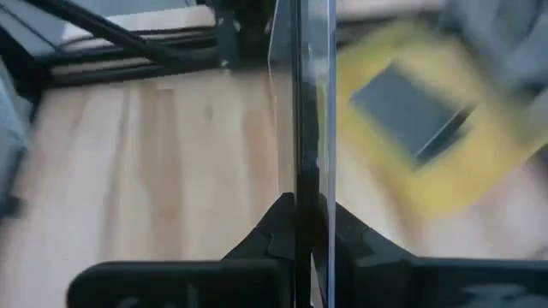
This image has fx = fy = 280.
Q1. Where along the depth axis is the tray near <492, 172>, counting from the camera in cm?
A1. approximately 38.7cm

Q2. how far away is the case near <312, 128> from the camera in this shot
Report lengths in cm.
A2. approximately 7.9cm

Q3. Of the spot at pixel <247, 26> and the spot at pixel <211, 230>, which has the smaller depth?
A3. the spot at pixel <211, 230>

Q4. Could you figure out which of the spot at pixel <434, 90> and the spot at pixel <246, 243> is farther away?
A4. the spot at pixel <434, 90>

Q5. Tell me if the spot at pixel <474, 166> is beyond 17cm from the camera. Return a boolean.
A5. true

